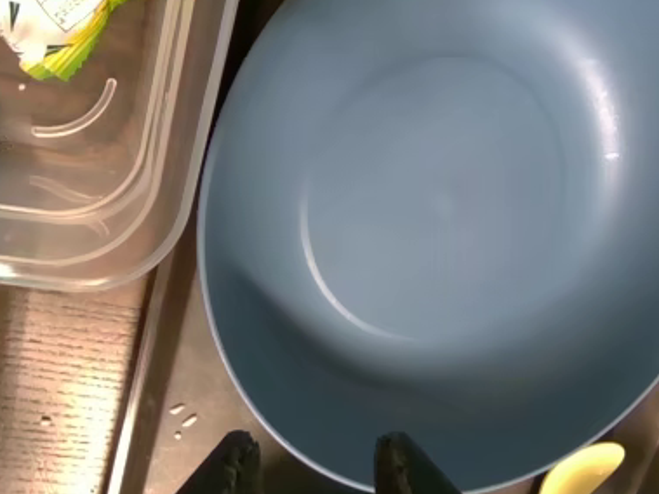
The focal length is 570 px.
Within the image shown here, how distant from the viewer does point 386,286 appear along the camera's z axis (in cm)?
22.9

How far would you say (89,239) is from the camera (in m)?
0.105

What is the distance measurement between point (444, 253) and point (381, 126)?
0.060 metres

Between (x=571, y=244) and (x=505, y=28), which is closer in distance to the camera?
(x=505, y=28)

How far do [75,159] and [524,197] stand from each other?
0.569 ft

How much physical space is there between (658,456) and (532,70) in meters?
0.232

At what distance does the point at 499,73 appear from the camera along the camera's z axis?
0.720 ft

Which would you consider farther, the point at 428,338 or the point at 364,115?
the point at 428,338

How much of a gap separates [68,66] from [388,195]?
4.65 inches

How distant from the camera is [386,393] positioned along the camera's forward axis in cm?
23.0

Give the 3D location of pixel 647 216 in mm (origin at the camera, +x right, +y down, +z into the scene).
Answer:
(130, -12, 234)

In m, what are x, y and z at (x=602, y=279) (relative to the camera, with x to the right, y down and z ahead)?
(0.117, 0.014, 0.245)

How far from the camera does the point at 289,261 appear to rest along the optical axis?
8.29 inches

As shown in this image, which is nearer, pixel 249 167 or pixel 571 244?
pixel 249 167

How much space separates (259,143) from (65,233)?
85mm

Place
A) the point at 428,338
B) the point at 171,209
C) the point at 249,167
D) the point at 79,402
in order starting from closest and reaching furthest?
the point at 171,209
the point at 249,167
the point at 79,402
the point at 428,338

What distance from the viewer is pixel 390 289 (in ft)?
0.755

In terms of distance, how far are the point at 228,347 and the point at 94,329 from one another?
6.4 centimetres

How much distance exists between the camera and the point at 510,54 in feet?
0.712

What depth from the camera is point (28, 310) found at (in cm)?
19.1

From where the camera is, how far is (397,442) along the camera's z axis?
8.8 centimetres

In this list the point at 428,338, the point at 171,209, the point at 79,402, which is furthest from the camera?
the point at 428,338

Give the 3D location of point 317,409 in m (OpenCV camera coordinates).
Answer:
(-0.005, 0.058, 0.202)
